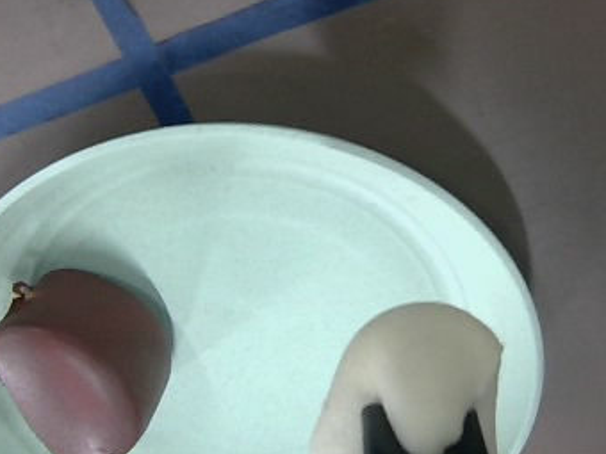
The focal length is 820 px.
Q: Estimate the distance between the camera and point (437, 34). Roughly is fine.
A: roughly 233 millimetres
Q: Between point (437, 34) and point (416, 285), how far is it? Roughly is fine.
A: roughly 87 millimetres
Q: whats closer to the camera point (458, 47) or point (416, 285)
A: point (458, 47)
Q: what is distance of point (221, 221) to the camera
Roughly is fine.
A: roughly 265 millimetres
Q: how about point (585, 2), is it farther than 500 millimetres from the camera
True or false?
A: false
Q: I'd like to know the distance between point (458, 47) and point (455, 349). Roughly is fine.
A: roughly 105 millimetres
